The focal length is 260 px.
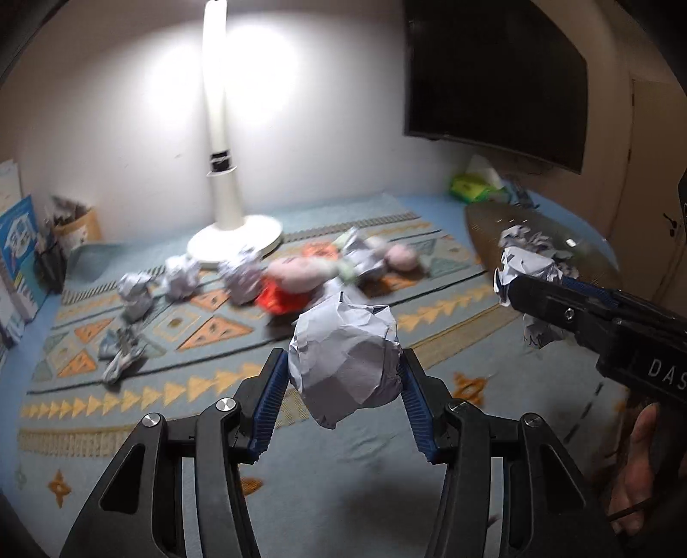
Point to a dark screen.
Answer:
(493, 77)

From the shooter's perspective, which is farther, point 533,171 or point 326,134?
point 533,171

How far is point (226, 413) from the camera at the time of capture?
7.0cm

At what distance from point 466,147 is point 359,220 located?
386mm

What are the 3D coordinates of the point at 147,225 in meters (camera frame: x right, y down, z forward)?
(-0.357, -0.113, 0.384)

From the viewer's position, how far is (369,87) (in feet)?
1.312

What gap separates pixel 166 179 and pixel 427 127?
0.466 metres

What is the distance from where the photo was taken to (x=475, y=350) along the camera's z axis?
0.734 ft

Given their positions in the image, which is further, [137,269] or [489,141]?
[489,141]

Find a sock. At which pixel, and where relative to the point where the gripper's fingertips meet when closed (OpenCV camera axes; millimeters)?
[120,356], offset (-221, 35, 59)

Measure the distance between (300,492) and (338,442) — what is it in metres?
0.046

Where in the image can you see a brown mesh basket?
(588,257)

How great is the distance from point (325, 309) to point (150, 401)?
0.199 metres

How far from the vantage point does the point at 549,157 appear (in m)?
0.538

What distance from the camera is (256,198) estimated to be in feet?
1.479

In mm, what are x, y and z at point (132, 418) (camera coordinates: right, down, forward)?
(-182, 114, 154)

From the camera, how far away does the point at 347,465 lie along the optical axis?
14.8 cm

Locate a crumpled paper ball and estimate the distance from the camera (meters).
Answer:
(343, 356), 0.091 meters

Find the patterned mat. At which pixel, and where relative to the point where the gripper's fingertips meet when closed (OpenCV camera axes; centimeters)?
[206,386], offset (-11.4, 5.0, 6.3)

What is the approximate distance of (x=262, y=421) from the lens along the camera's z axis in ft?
0.243

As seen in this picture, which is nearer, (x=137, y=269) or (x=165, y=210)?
(x=137, y=269)

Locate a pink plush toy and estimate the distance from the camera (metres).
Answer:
(300, 274), 0.213 metres

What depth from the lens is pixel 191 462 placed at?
0.452 ft
